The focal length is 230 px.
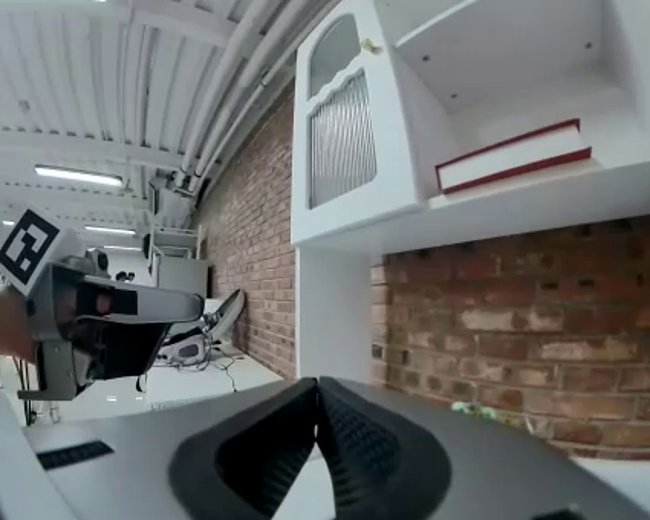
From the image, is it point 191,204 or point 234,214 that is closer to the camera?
point 234,214

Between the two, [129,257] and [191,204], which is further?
[129,257]

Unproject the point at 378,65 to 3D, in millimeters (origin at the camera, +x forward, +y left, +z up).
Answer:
(330, -95, 339)

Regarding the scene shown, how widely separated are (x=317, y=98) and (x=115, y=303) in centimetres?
53.9

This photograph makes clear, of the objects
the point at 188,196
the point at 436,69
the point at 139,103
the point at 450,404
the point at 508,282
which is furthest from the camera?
the point at 188,196

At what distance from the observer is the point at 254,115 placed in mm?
1634

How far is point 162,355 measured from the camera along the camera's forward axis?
1013mm

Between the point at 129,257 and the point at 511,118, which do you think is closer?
the point at 511,118

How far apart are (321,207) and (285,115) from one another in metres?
1.222

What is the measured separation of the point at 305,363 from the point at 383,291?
32.7cm

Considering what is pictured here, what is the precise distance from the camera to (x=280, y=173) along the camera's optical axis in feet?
4.145

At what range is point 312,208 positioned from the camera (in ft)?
1.506

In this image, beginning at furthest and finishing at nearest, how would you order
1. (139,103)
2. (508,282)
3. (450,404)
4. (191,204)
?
1. (191,204)
2. (139,103)
3. (450,404)
4. (508,282)

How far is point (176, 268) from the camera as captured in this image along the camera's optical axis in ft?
6.686

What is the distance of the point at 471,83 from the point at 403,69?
180mm

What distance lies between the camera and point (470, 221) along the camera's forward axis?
0.319 metres

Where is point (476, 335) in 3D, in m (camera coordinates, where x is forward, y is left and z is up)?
(0.462, -0.347, -0.171)

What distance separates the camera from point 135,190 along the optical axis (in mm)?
3212

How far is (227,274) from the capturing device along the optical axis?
6.161 ft

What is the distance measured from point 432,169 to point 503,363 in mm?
433

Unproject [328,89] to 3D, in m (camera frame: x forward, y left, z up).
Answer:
(0.436, -0.009, 0.369)

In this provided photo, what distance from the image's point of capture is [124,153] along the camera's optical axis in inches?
82.79

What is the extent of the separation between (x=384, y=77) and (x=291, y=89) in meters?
1.303
